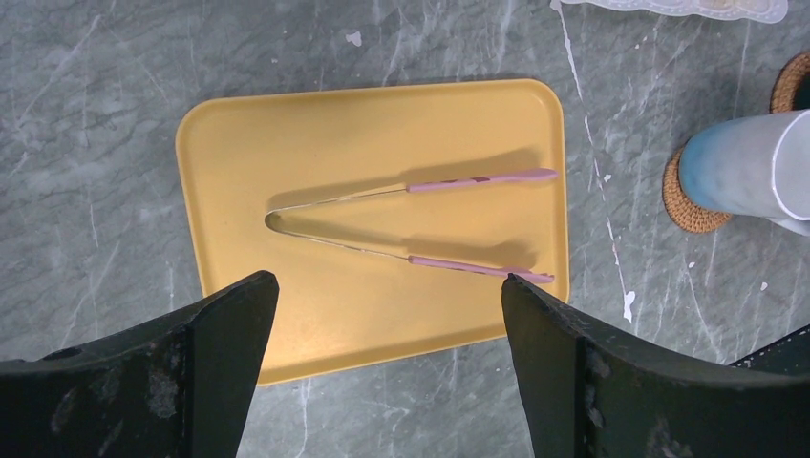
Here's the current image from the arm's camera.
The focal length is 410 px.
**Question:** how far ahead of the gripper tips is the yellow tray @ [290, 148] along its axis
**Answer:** around 16.8 centimeters

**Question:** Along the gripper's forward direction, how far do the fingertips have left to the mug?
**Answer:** around 16.8 centimeters

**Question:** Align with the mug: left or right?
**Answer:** right

